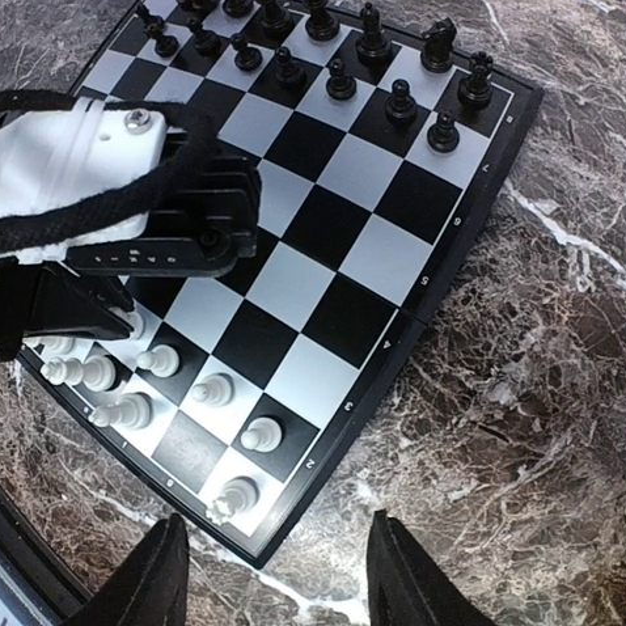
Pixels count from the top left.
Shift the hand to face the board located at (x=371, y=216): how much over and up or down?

right by 43 millimetres and up by 41 millimetres

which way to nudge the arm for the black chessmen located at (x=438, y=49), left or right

right

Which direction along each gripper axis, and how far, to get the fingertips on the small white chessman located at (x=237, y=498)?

left by 18 millimetres, down by 71 millimetres and forward by 74 millimetres

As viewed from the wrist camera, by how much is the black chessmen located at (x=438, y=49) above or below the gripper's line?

up by 124 millimetres

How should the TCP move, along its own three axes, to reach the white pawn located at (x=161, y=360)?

left by 56 millimetres, down by 24 millimetres and forward by 118 millimetres

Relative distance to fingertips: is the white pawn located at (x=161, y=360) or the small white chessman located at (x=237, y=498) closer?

the small white chessman

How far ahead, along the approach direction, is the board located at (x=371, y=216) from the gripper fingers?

138 millimetres

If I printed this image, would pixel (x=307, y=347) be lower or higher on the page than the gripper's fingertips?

higher

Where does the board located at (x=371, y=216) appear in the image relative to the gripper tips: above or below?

above

